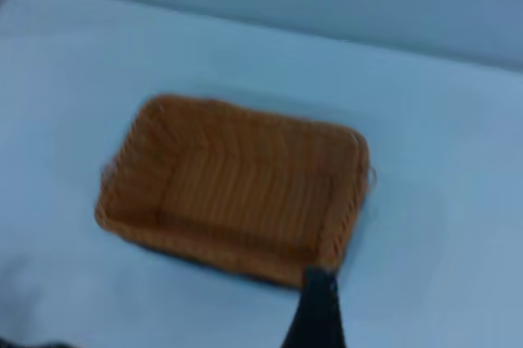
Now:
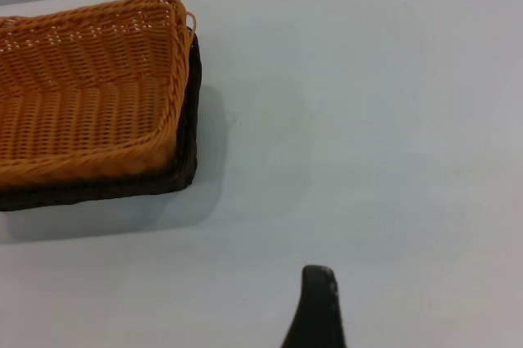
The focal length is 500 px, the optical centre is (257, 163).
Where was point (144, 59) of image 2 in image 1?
[316, 162]
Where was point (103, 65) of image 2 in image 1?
[281, 154]
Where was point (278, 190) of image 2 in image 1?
[392, 316]
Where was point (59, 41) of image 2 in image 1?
[252, 132]
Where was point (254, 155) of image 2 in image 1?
[381, 276]
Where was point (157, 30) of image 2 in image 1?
[335, 152]
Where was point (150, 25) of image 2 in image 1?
[330, 147]
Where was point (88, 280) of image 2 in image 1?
[228, 329]
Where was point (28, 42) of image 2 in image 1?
[228, 124]
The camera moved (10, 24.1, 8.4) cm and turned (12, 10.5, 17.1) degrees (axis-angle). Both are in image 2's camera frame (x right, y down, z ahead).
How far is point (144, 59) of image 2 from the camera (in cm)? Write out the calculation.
In image 1: (316, 162)
Lens distortion: small
With the camera's turn undone = (316, 162) rotated by (-12, -10.5, -17.1) degrees = (238, 263)
Shift in y = 263 - 59 = 204 px
Pixels from centre = 263 - 163 = 100 px
Depth = (focal length * move down - pixels from centre * move ahead) / shift = (500 * 24.1 - 100 * 8.4) / 204 = (12050 - 840) / 204 = 11210 / 204 = 55.0 cm
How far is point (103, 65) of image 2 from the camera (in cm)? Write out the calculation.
In image 1: (281, 154)
Lens distortion: small
With the camera's turn undone = (281, 154) rotated by (-12, -10.5, -17.1) degrees = (202, 266)
Shift in y = 266 - 65 = 201 px
Pixels from centre = 266 - 163 = 103 px
Depth = (focal length * move down - pixels from centre * move ahead) / shift = (500 * 24.1 - 103 * 8.4) / 201 = (12050 - 865.2) / 201 = 11184.8 / 201 = 55.6 cm
